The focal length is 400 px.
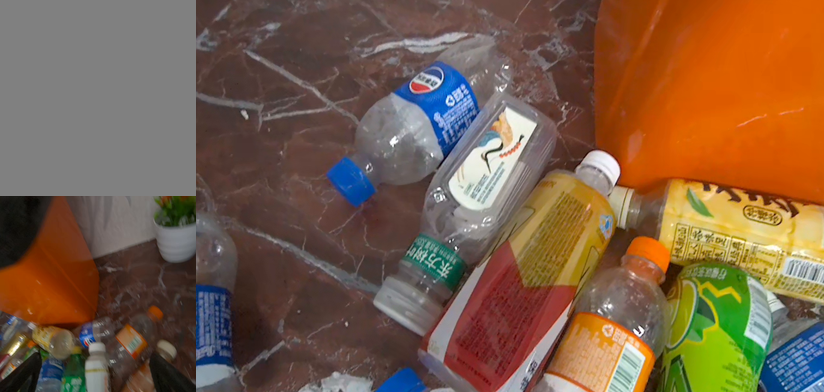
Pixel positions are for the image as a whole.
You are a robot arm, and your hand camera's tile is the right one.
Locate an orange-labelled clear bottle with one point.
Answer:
(594, 375)

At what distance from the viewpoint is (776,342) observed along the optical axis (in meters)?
0.256

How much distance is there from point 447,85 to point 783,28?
21.0 centimetres

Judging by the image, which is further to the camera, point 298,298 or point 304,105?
point 304,105

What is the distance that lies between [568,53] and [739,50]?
23.2 centimetres

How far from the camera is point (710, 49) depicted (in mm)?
202

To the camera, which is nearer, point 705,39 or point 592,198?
point 705,39

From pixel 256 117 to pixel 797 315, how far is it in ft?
1.438

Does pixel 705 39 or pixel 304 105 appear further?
pixel 304 105

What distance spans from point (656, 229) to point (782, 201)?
8.7 centimetres

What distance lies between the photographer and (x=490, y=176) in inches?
10.55

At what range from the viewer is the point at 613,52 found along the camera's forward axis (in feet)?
1.094

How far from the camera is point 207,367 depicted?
0.221m

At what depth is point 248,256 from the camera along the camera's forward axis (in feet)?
0.953

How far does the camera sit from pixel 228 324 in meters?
0.244

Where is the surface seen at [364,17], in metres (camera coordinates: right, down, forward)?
(-0.136, -0.159, 0.397)

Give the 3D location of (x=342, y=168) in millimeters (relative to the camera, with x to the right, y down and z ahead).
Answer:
(-113, -18, 285)

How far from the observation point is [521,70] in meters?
0.393
